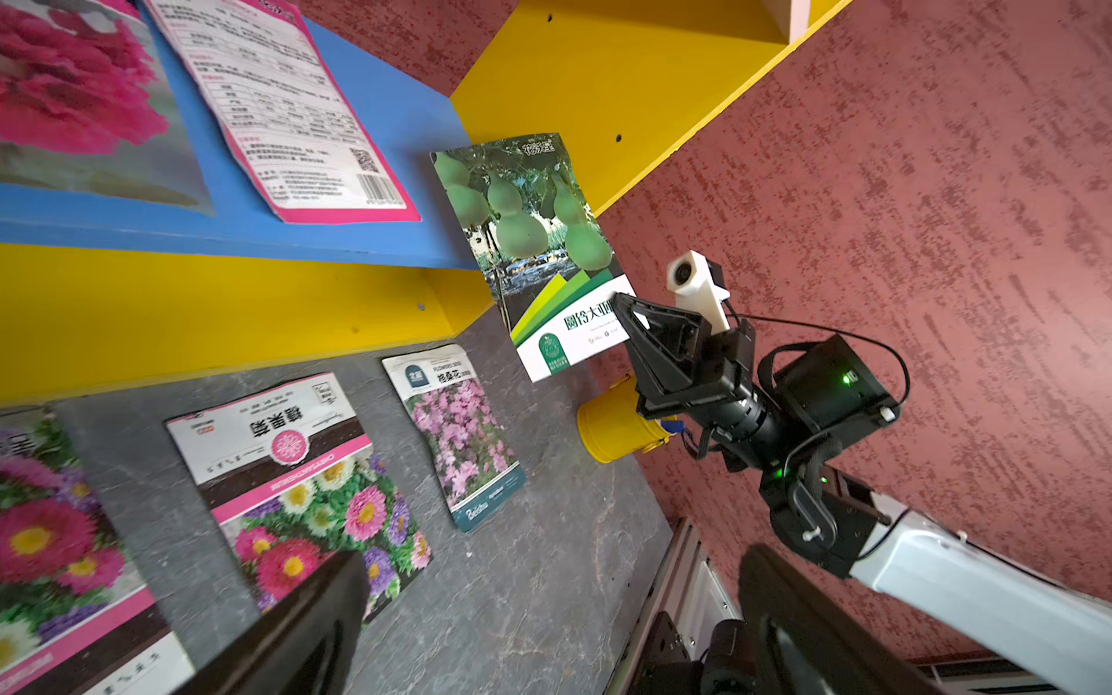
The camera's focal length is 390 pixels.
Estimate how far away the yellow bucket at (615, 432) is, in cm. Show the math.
Physical size ~ 8.8 cm
Edges: (599, 396), (634, 451)
Apparent size = sqrt((634 - 599)**2 + (451 - 396)**2) = 65 px
Distance from the camera = focal length * physical size / apparent size = 390 * 8.8 / 65 = 52.8 cm
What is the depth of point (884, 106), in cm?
51.2
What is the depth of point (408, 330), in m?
0.41
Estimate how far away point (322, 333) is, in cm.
33.7
